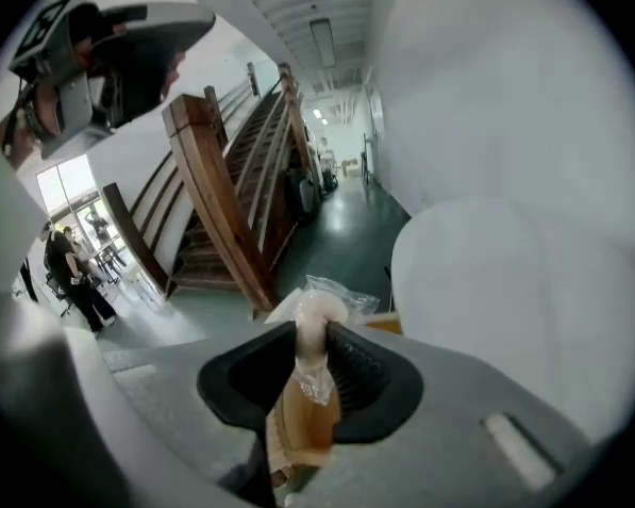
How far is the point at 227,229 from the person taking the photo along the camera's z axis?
0.72 metres

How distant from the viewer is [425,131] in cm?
90.3

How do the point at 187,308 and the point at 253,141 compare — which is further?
the point at 187,308

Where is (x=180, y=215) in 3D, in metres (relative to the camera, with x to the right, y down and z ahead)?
(-1.752, -0.474, 1.620)

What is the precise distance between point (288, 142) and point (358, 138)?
7.584 ft

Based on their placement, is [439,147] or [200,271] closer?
[439,147]

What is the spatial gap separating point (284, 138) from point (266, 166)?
41.06 inches

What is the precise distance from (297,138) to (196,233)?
6.648 ft

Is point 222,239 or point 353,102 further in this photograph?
point 353,102

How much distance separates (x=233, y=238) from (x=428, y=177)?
147.0 centimetres

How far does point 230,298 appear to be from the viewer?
1322 millimetres

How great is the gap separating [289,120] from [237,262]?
2.42 m

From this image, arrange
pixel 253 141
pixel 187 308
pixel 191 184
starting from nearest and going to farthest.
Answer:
pixel 191 184, pixel 253 141, pixel 187 308

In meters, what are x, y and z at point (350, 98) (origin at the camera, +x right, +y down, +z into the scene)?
(0.851, -3.778, 2.908)

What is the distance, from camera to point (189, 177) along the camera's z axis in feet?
1.81

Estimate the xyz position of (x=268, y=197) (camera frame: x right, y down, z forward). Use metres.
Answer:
(-0.458, -0.528, 1.407)

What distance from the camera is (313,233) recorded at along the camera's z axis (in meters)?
2.06

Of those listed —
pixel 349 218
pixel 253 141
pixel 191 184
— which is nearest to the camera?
pixel 191 184

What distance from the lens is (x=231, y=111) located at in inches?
100.55

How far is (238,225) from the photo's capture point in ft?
2.62

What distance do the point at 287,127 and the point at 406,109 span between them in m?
1.68

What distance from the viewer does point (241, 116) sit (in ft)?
9.49

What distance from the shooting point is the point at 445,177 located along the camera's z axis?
2.746 ft
